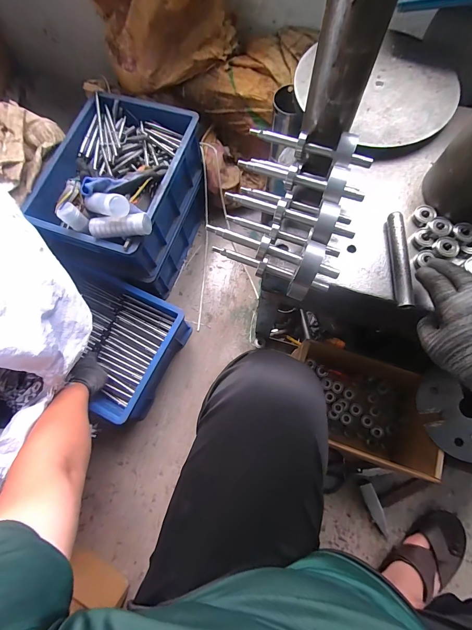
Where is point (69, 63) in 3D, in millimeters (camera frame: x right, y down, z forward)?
(-617, -929, 1110)

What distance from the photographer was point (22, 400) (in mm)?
524

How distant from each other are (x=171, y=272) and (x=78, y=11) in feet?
3.240

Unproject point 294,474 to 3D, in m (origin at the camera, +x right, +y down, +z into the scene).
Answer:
(0.065, 0.178, 0.335)

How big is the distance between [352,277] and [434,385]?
33.7cm

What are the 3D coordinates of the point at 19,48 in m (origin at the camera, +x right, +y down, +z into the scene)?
(-0.774, -0.948, 1.071)

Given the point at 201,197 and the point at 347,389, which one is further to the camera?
the point at 201,197

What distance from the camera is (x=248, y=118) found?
80.7cm

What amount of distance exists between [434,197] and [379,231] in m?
0.092

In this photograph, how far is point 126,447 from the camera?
78.1 centimetres

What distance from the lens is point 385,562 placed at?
66.8cm

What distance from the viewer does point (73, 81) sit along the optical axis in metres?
1.157

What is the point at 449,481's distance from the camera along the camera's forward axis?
740 mm

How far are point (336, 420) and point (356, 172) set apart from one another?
576 millimetres

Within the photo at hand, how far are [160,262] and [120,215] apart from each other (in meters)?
0.191

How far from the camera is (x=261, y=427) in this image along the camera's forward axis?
34.2 cm

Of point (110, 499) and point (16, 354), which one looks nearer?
point (16, 354)

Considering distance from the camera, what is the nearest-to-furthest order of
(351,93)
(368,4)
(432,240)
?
(368,4) → (351,93) → (432,240)

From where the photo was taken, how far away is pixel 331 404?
0.774 meters

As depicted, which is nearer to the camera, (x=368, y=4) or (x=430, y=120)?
(x=368, y=4)

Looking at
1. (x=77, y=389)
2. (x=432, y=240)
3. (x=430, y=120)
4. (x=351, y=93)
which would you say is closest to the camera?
(x=351, y=93)

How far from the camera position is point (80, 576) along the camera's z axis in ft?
1.995

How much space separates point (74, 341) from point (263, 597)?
19.19 inches
